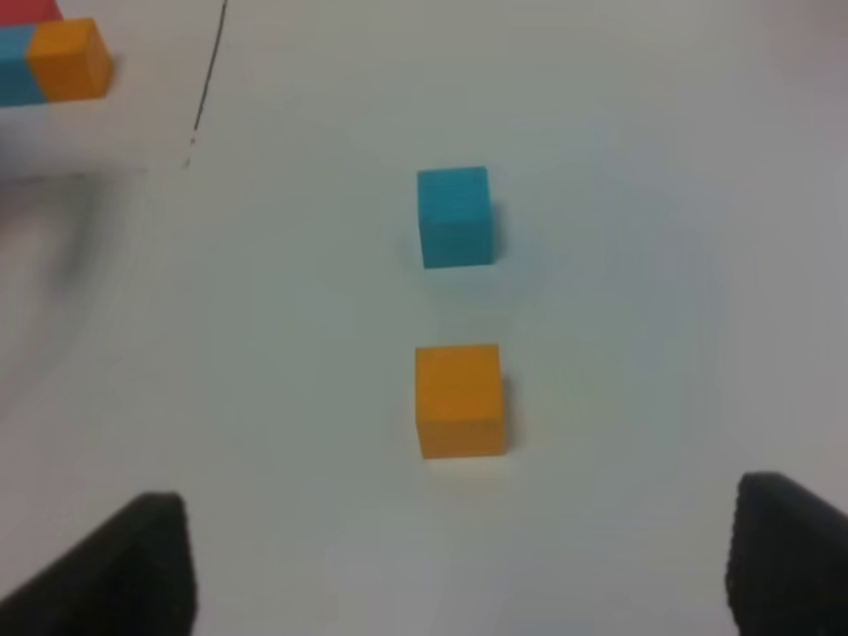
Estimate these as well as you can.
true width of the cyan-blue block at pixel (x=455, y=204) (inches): 1.6
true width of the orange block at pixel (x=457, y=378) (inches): 1.5
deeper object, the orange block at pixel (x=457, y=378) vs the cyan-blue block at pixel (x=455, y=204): cyan-blue block
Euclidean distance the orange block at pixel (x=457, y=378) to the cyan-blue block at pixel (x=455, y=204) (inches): 4.4
